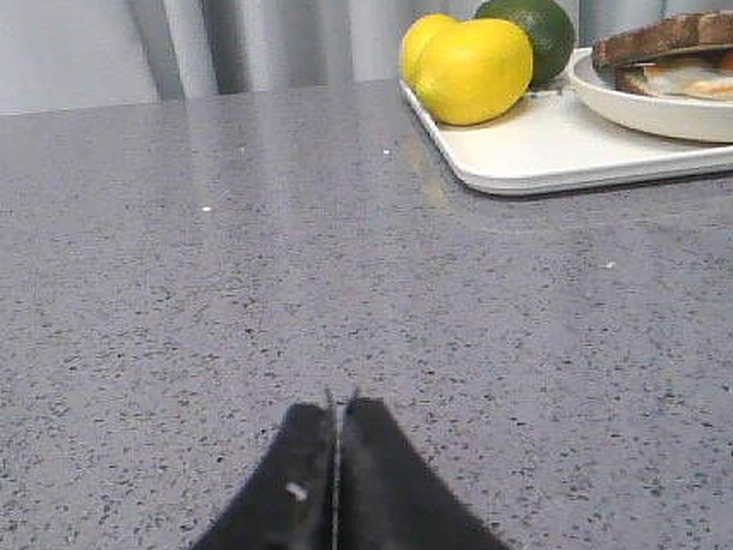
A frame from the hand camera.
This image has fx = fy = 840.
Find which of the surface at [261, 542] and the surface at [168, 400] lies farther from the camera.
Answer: The surface at [168, 400]
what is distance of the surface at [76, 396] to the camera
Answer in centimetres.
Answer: About 29 cm
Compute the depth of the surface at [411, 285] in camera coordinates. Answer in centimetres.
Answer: About 34 cm
